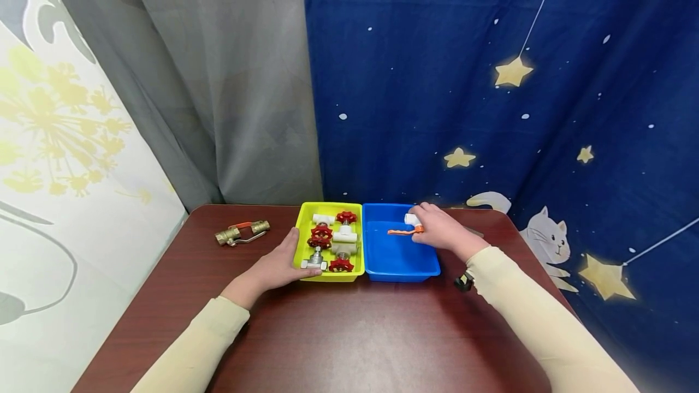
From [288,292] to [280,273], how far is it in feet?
0.349

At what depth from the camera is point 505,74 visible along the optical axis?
543mm

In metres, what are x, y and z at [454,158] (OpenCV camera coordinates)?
(0.269, -0.113, 0.704)

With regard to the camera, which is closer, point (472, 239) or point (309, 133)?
point (472, 239)

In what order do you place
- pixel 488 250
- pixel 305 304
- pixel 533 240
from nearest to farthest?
pixel 488 250, pixel 305 304, pixel 533 240

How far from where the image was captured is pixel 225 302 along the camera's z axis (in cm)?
45.0

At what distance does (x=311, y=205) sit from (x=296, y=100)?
307 millimetres

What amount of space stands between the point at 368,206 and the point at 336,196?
0.359ft

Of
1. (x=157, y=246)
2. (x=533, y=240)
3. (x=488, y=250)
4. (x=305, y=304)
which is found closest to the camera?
(x=488, y=250)

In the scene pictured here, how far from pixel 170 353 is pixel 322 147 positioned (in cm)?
52.7

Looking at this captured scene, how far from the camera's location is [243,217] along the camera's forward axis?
766 mm

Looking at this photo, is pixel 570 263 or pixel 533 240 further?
pixel 533 240

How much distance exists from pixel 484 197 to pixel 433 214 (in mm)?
329

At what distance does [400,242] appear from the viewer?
2.338ft

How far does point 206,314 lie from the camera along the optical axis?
436 mm

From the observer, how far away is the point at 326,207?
2.401 ft

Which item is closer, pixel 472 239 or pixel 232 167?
pixel 472 239

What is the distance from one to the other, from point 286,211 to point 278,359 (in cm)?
42.9

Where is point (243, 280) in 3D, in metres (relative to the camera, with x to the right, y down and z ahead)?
(-0.213, 0.179, 0.490)

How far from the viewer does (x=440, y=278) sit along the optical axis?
0.640 meters

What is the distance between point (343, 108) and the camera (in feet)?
1.945

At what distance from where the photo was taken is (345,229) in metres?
0.714

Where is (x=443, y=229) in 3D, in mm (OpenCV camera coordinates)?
(183, 78, 538)
